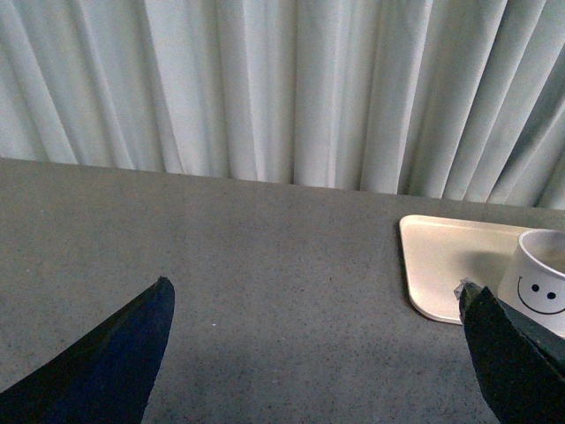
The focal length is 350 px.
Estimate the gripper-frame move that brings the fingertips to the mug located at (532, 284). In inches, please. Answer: Go 10.0in right, 6.9in down and 8.0in forward.
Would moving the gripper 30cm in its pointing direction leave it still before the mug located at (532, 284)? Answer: No
